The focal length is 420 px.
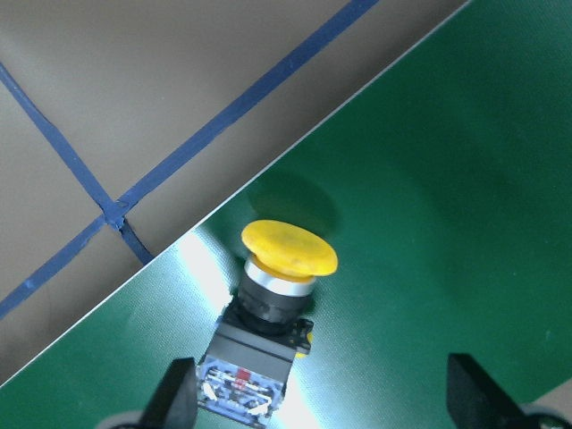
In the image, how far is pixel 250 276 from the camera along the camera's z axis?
17.5 cm

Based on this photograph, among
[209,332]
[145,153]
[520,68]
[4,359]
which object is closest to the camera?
[520,68]

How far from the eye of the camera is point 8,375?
29.0 centimetres

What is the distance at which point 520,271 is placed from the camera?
173 mm

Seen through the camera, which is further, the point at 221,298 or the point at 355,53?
the point at 355,53

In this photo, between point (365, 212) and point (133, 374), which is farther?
point (133, 374)

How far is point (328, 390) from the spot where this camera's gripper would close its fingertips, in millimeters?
38

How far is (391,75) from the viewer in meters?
0.170

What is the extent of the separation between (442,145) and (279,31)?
124 millimetres

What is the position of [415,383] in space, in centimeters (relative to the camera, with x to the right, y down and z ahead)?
(5.6, 7.5, 18.3)

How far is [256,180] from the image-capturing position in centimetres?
18.1

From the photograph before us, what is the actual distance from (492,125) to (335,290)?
0.095 meters

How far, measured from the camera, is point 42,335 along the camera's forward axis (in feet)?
0.929

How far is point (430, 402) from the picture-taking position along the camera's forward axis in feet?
0.596

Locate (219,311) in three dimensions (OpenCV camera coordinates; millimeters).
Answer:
(-32, 45, 192)

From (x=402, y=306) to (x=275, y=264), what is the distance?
60 millimetres

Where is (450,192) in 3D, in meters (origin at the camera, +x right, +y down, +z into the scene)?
(0.068, -0.009, 0.175)

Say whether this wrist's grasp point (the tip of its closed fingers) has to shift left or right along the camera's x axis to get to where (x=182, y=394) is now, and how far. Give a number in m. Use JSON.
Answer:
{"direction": "left", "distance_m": 0.044}

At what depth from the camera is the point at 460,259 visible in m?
0.177

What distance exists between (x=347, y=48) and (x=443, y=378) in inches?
7.04

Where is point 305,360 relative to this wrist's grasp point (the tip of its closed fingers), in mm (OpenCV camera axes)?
(-4, 9, 30)

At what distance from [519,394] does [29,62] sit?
0.324 metres

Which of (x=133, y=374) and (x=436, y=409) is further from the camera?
(x=133, y=374)

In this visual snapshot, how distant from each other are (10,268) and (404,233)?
259 mm

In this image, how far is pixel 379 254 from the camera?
18.2 cm

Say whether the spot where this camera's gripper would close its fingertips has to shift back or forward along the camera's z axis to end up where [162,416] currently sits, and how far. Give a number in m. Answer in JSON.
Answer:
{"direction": "back", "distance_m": 0.050}

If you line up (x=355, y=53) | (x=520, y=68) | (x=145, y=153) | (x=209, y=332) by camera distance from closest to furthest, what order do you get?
1. (x=520, y=68)
2. (x=209, y=332)
3. (x=355, y=53)
4. (x=145, y=153)
